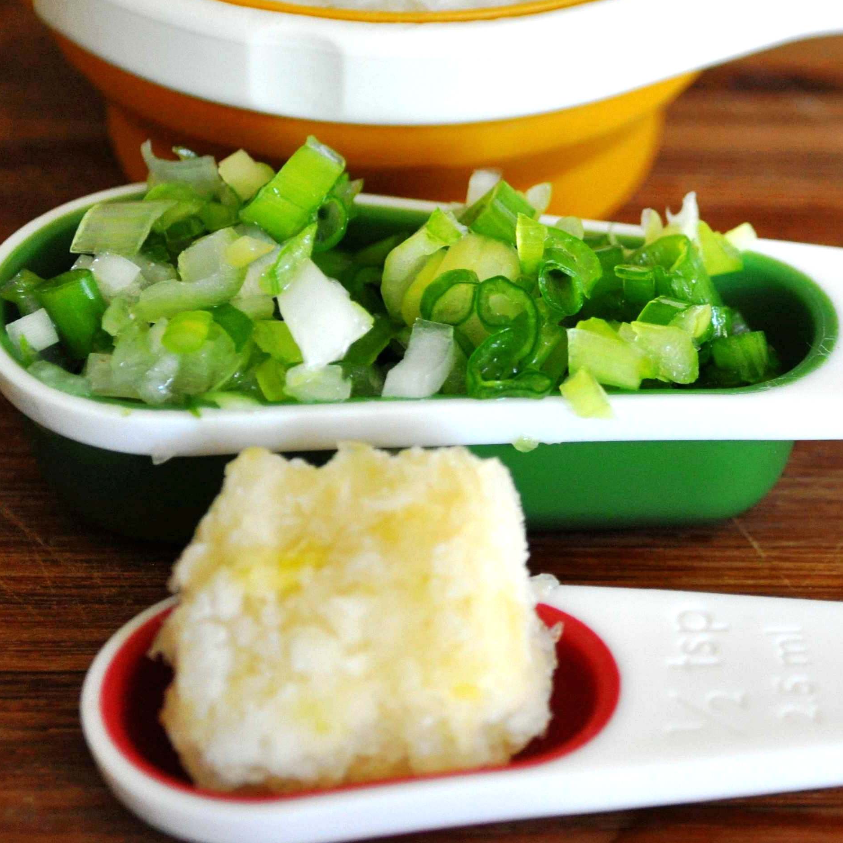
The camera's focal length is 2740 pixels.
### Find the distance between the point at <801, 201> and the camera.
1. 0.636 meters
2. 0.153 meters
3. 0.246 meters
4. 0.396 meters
3

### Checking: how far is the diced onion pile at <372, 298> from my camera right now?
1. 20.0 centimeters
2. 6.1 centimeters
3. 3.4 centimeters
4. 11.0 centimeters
1

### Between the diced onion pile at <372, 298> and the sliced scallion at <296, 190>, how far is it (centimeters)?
1.0 centimeters

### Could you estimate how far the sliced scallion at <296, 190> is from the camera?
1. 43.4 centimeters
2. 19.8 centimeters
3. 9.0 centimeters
2

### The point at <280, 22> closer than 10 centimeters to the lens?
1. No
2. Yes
1

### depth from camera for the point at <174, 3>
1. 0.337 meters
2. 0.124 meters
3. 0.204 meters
3

